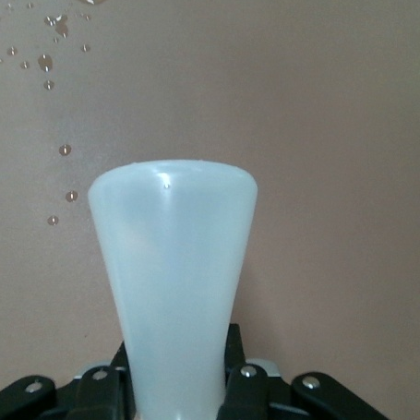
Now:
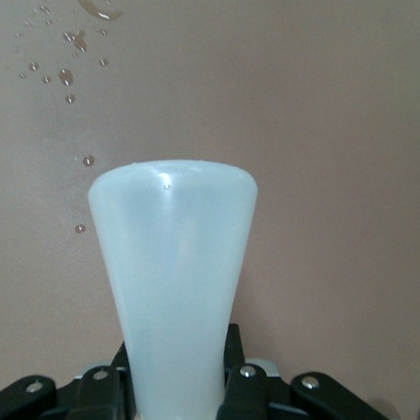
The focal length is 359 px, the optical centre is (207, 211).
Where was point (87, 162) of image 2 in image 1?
[63, 151]
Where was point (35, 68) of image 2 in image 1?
[14, 53]
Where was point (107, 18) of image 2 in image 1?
[91, 2]
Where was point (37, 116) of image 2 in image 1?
[13, 103]
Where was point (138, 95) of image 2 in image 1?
[120, 83]
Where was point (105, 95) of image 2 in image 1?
[86, 82]
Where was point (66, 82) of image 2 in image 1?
[45, 68]
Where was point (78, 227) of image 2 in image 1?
[52, 219]
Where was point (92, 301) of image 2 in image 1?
[62, 296]
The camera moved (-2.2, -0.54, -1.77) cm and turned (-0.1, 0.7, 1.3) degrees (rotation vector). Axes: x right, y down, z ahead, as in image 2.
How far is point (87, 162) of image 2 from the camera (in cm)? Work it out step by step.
Match in image 1: (63, 151)
Lens distortion: small
With the camera's turn undone = (63, 151) rotated by (0.1, -0.7, -1.3) degrees = (56, 153)
Parallax in x = 56 - 87 = -31 px
Pixels from centre = 56 - 207 = -151 px
Depth = (focal length * move right - pixels from centre * move ahead) / parallax = (359 * (-2.2) - (-151) * (-1.77)) / (-31) = (-789.8 - 267.27) / (-31) = -1057.07 / (-31) = 34.1 cm
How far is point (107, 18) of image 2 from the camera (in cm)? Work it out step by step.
Match in image 1: (91, 2)
Lens distortion: small
With the camera's turn undone = (91, 2) rotated by (0.1, -0.7, -1.3) degrees = (81, 3)
Parallax in x = 81 - 107 = -26 px
Pixels from centre = 81 - 207 = -126 px
Depth = (focal length * move right - pixels from centre * move ahead) / parallax = (359 * (-2.2) - (-126) * (-1.77)) / (-26) = (-789.8 - 223.02) / (-26) = -1012.82 / (-26) = 39.0 cm
